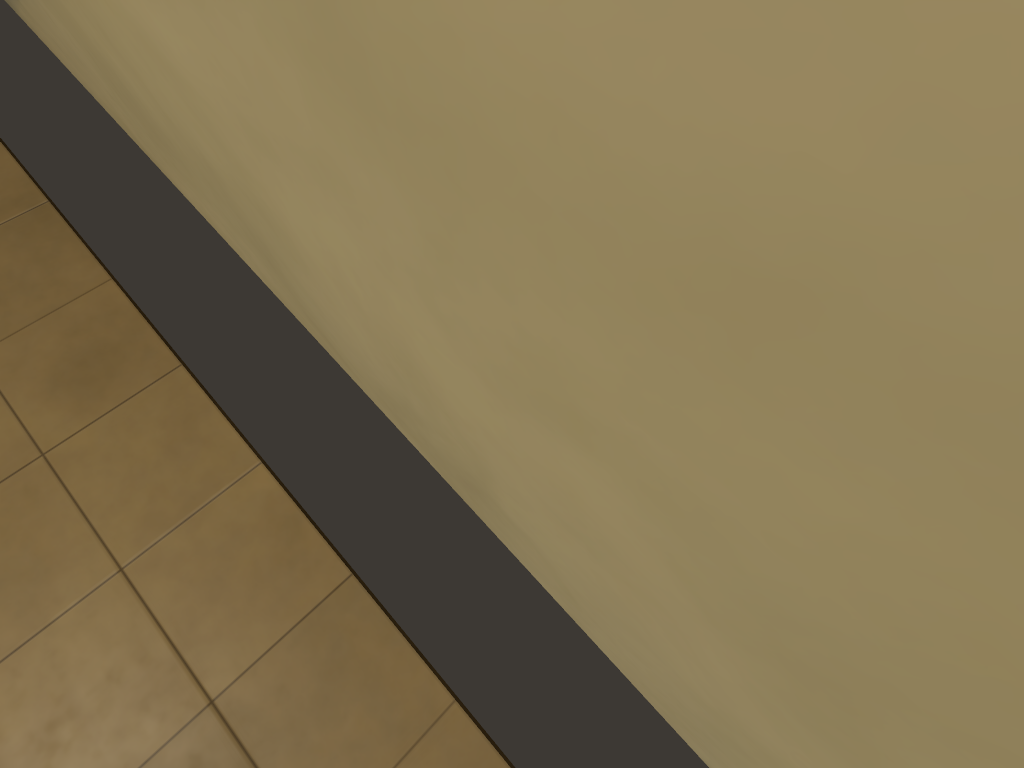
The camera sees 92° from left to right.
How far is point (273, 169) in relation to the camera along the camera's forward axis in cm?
46.3

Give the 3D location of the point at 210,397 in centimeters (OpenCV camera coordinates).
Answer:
(-66.3, 3.0, 108.6)

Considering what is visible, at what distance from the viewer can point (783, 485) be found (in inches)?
7.82

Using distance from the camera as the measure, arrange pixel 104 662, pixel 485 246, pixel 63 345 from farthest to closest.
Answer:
pixel 63 345
pixel 104 662
pixel 485 246

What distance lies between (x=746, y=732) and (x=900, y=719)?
0.324 m

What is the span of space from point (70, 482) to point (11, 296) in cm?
49.0

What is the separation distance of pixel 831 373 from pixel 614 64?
0.108 metres

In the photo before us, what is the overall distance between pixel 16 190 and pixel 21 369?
51.3cm

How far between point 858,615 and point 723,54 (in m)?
0.232

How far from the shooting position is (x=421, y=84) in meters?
0.205

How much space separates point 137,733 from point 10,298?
96.9 centimetres

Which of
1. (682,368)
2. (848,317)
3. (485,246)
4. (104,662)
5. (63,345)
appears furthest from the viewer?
(63,345)

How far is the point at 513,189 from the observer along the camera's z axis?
0.205 m

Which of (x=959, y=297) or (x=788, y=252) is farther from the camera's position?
(x=788, y=252)

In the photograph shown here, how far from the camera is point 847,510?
0.591ft

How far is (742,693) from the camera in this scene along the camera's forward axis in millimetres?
431

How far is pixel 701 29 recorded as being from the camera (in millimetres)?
113

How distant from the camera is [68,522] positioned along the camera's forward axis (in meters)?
0.949

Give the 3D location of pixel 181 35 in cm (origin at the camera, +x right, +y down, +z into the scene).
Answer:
(-27.2, -28.6, 40.6)

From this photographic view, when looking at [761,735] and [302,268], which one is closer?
[761,735]

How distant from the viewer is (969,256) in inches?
4.04

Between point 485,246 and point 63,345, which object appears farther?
point 63,345

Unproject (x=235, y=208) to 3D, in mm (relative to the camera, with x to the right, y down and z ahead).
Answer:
(-436, -277, 779)
